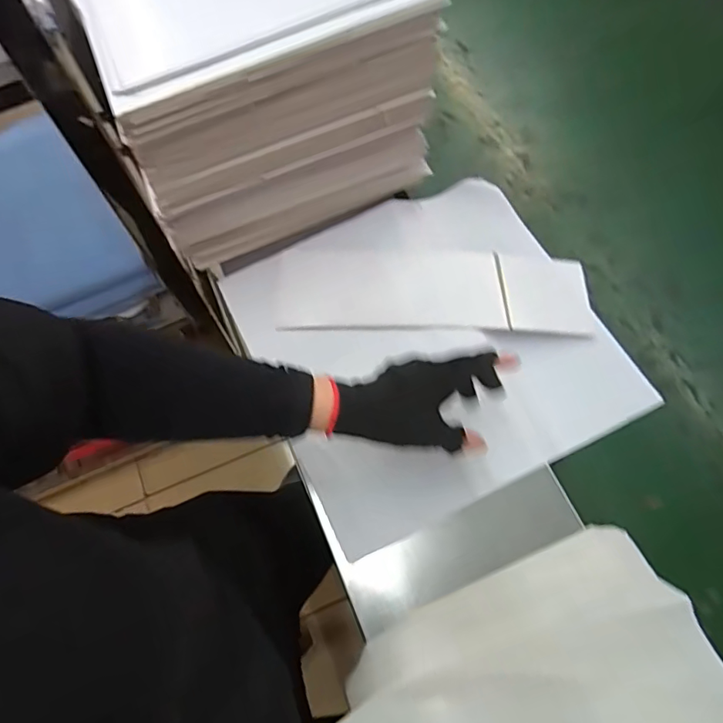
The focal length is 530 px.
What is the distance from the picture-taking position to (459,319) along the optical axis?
587 mm

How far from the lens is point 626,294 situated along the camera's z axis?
0.637 m

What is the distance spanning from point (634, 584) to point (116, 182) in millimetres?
672

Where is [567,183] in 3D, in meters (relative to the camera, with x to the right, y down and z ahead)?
(0.271, -0.235, 0.711)

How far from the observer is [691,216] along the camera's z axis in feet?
2.305

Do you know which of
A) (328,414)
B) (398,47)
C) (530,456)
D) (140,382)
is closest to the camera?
(140,382)

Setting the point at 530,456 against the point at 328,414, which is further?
the point at 530,456

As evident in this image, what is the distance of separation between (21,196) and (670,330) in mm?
944

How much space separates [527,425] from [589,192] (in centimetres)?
35.1

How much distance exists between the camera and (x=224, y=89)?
0.442m

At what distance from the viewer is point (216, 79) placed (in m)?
0.438

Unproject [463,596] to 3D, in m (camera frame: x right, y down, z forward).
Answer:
(0.091, 0.210, 0.473)

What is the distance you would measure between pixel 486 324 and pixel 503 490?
0.590ft

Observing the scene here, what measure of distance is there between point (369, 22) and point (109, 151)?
0.310 metres

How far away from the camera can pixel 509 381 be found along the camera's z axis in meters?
0.556

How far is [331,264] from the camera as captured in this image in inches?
24.70

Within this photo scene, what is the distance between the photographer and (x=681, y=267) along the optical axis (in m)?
0.662

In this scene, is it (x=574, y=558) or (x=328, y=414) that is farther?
(x=574, y=558)

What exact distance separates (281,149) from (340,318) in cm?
18.6

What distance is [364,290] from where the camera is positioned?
23.94 inches

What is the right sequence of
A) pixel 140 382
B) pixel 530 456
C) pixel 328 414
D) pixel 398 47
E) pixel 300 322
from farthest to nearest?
pixel 300 322 > pixel 530 456 > pixel 398 47 > pixel 328 414 > pixel 140 382

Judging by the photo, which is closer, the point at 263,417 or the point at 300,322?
the point at 263,417

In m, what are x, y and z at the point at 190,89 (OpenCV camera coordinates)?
(-0.142, -0.226, 0.435)
